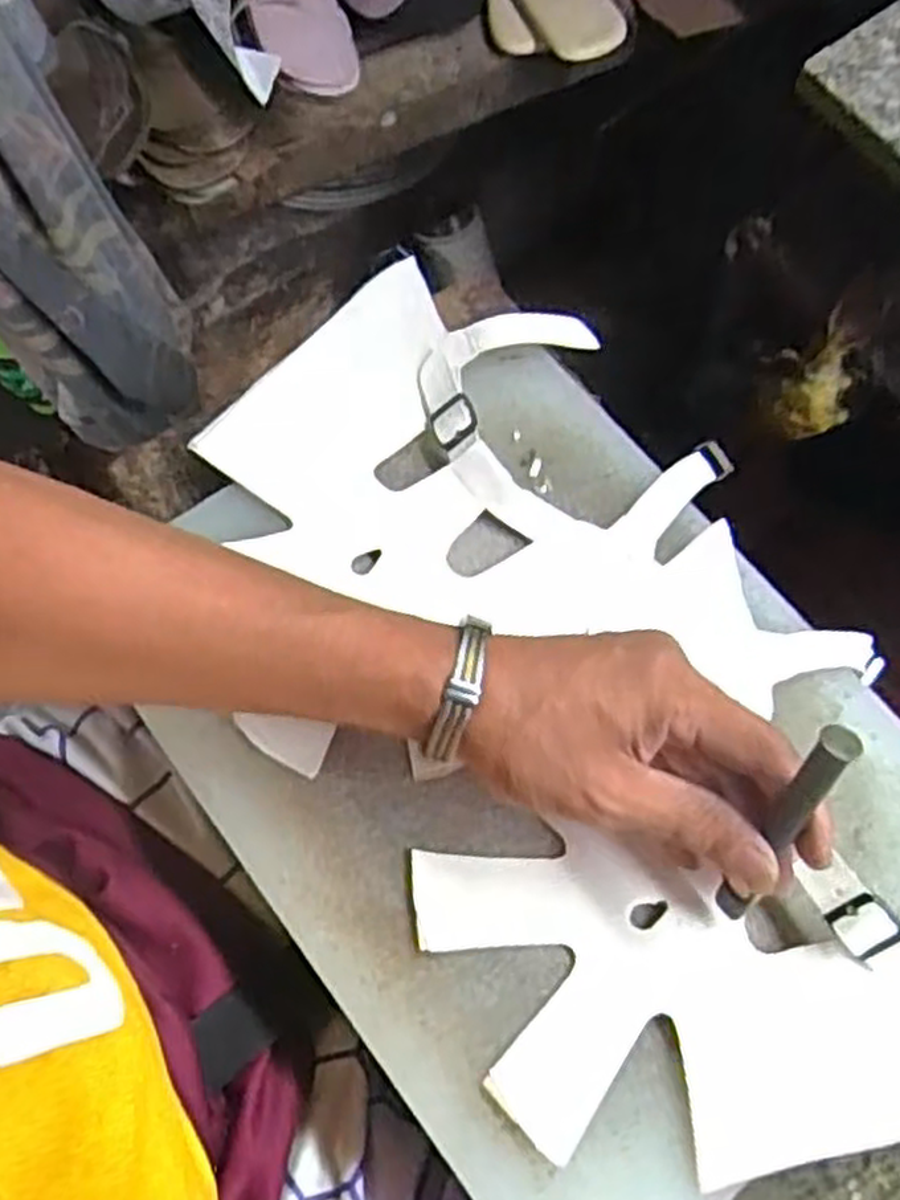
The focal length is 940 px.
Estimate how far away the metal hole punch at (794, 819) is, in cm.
34.5
